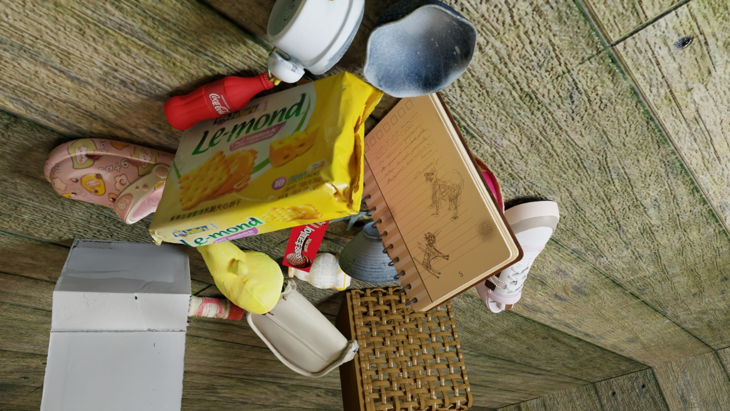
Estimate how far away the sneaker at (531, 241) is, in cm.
92.8
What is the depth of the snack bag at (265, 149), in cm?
53.6
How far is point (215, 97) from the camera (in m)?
0.533
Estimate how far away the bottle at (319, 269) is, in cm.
91.3
